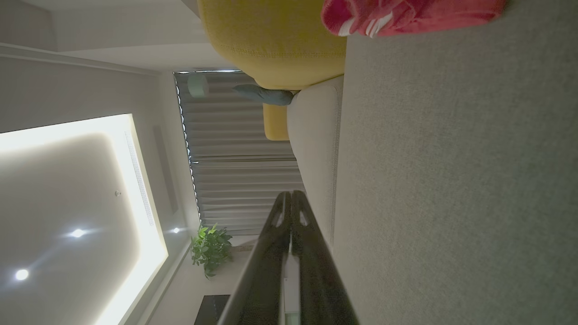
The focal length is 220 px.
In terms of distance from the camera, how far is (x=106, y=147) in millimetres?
2395

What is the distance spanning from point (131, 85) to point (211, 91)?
109.9 centimetres

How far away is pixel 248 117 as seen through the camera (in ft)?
12.26

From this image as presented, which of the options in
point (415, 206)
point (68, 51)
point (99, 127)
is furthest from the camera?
point (99, 127)

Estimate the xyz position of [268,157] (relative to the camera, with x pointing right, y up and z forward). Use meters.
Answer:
(-0.380, 0.404, 3.969)

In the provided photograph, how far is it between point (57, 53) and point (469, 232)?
2.64 m

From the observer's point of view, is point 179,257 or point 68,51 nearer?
point 68,51

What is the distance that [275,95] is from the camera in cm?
177.3

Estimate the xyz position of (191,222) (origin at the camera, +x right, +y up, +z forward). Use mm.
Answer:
(-1894, -814, 4308)

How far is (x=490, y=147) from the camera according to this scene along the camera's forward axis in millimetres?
121

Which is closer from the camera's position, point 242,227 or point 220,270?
point 220,270

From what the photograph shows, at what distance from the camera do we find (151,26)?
158.6 centimetres

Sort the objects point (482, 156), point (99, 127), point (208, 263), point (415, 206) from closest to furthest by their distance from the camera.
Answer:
point (482, 156)
point (415, 206)
point (99, 127)
point (208, 263)

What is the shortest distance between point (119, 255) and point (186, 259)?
4.510 feet

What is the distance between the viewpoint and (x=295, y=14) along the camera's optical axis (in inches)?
18.22

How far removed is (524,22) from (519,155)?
63 mm

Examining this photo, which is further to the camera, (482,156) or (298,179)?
(298,179)

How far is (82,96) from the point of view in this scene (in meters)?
2.11

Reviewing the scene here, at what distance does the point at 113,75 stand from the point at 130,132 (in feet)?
2.21

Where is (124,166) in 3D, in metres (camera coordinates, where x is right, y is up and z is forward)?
(-2.002, 0.172, 2.672)

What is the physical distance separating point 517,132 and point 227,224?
4.55 meters

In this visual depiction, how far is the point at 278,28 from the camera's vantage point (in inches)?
18.64

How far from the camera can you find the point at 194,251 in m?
3.53
